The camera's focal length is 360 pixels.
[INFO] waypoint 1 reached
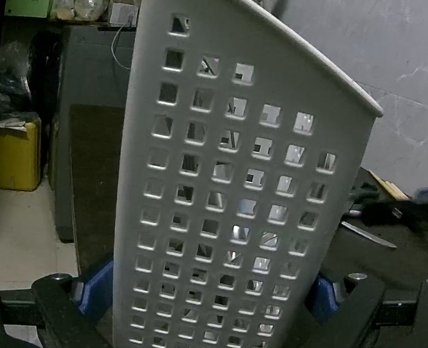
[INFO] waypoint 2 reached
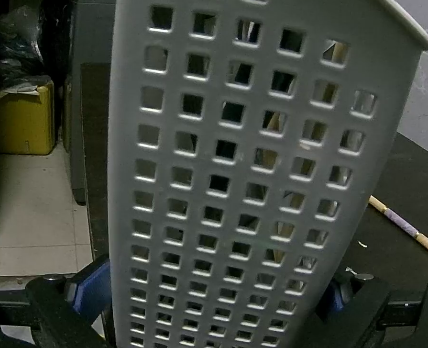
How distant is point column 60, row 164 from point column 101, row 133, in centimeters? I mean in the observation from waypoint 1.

Approx. 93 cm

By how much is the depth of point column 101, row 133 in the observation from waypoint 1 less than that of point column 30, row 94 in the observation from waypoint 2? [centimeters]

100 cm

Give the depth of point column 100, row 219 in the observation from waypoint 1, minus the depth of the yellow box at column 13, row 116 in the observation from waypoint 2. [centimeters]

-125 cm

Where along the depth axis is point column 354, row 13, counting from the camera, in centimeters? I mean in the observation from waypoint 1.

Approx. 65 cm

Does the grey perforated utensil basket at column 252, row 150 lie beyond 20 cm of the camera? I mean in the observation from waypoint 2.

No

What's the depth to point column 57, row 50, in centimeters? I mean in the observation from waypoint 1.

Approx. 162 cm

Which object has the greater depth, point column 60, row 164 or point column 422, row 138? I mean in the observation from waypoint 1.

Point column 60, row 164

